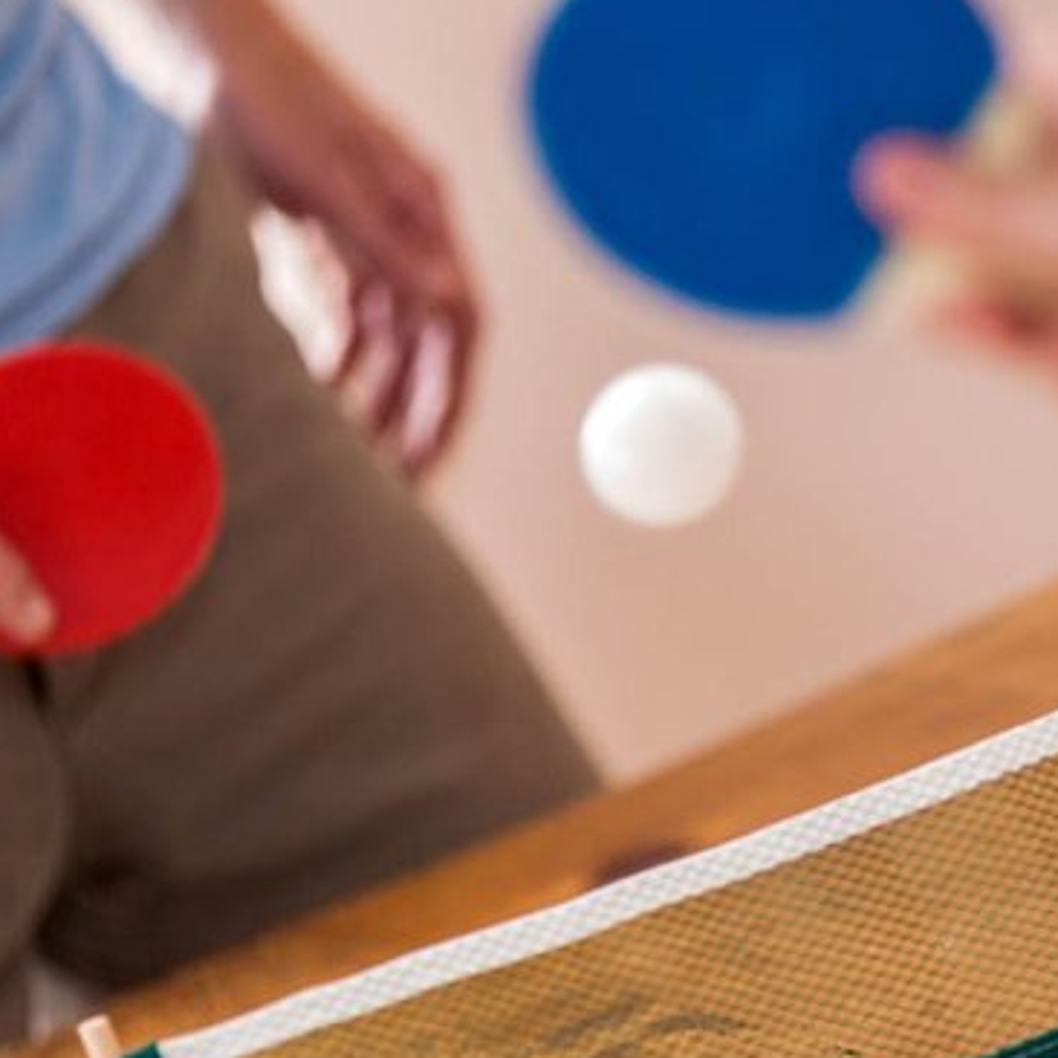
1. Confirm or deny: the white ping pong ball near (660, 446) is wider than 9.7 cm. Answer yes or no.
no
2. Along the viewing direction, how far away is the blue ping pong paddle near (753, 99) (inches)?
47.9 in
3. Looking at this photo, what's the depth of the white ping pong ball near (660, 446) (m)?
1.263 m
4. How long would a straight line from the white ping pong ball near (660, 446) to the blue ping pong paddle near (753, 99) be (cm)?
10.2 cm
